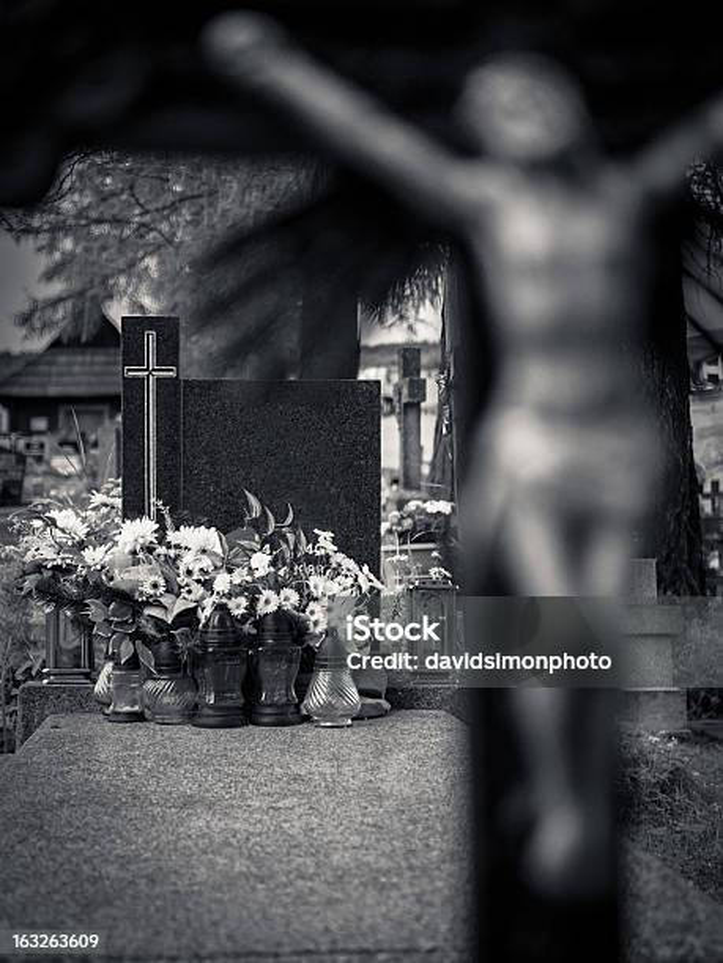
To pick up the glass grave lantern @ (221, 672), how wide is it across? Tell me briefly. Something like 0.10 m.
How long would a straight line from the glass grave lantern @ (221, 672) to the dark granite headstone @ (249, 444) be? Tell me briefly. About 0.66 m apart.
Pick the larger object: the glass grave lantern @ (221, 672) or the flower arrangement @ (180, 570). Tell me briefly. the flower arrangement
